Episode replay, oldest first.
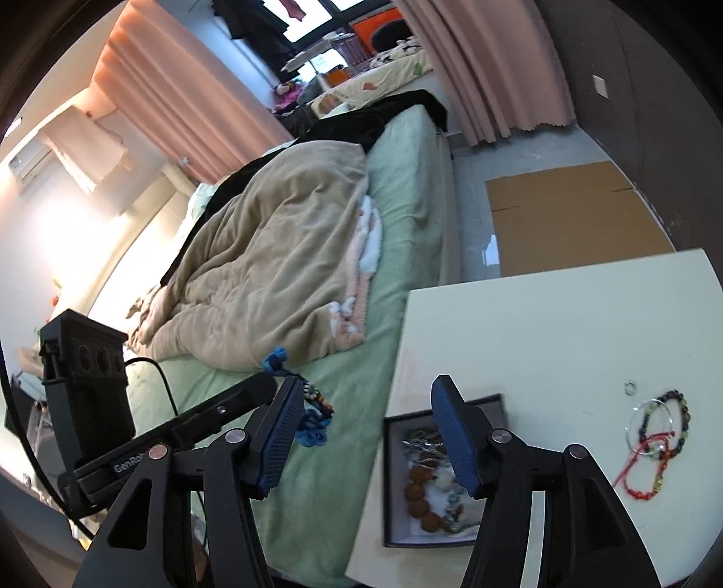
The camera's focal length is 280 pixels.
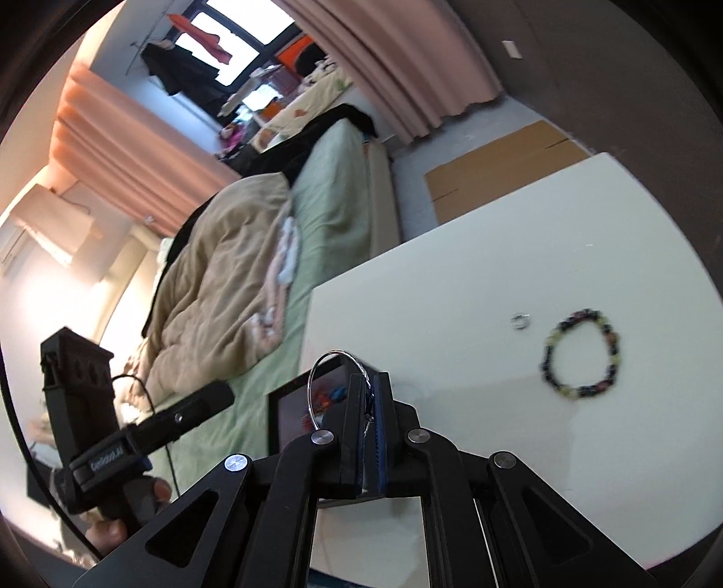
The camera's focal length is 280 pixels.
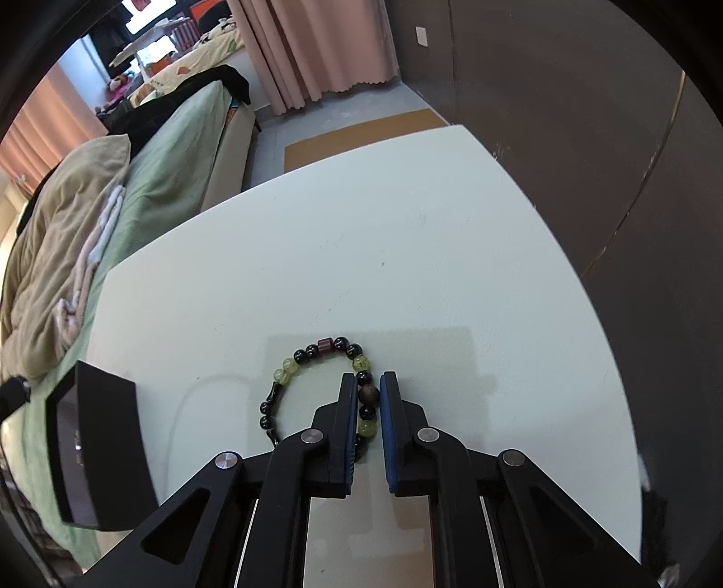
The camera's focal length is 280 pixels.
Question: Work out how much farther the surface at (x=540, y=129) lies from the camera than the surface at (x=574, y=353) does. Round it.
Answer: 33 centimetres.

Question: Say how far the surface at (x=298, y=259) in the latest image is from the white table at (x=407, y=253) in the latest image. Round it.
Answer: 7 centimetres.

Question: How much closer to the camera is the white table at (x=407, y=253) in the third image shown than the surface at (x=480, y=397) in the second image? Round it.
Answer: 4 centimetres.

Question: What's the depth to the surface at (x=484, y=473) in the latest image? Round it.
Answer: 7 centimetres.

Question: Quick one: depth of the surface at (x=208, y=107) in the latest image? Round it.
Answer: 62 centimetres.

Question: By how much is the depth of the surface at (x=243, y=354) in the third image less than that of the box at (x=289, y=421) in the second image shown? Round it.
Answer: 10 centimetres.

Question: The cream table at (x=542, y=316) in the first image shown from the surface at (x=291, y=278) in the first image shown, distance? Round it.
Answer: 37 centimetres.

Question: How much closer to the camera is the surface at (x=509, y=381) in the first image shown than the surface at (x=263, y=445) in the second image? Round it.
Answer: 8 centimetres.

